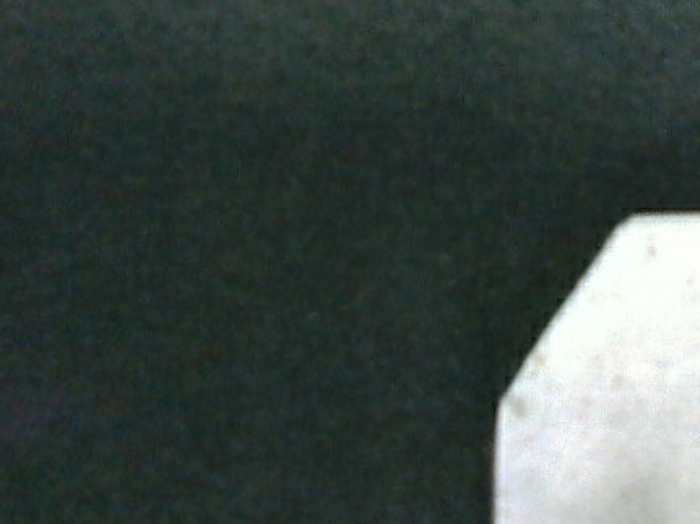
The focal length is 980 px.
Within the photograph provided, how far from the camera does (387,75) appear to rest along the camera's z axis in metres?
0.088

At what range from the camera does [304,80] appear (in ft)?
0.289

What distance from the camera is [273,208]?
8.8 cm

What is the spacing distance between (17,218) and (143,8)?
0.022 metres

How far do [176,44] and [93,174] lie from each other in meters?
0.014

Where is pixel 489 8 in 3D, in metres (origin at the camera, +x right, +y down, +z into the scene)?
(0.012, -0.023, 0.087)

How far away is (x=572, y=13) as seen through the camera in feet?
0.283

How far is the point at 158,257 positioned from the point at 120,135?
11 mm

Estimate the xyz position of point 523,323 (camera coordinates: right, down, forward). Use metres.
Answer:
(0.015, 0.005, 0.086)

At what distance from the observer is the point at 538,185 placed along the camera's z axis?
86mm

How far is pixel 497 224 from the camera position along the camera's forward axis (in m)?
0.087

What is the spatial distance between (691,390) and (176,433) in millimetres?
44

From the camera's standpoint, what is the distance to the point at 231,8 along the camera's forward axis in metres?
0.089

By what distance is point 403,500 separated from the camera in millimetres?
87

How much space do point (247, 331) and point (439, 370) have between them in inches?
0.68

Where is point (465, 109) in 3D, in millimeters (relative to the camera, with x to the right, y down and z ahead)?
(10, -14, 87)

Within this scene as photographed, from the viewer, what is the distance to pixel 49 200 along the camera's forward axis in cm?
9.0

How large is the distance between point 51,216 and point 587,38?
0.164ft
